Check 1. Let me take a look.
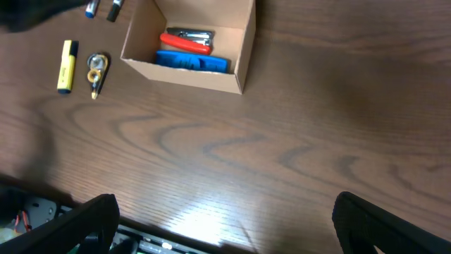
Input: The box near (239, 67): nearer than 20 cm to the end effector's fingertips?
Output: Nope
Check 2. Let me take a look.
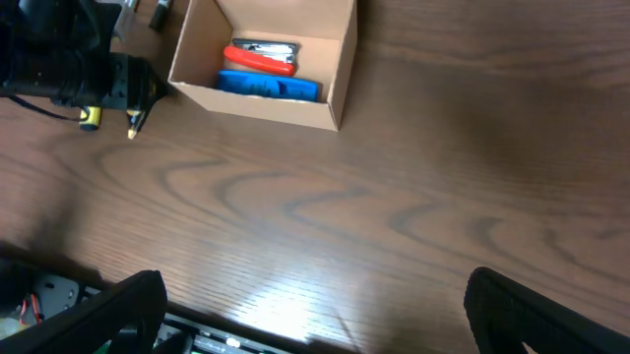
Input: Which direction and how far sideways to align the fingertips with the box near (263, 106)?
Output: 5.8 cm to the left
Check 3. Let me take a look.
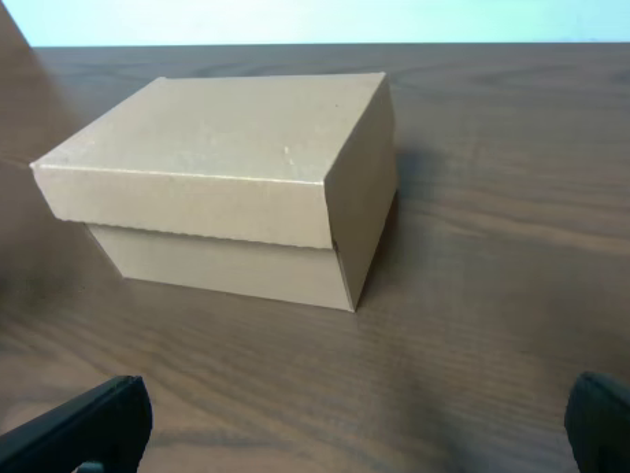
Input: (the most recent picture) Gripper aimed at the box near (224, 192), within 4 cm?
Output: Nope
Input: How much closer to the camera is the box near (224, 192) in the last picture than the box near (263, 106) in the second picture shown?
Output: 13.9 cm
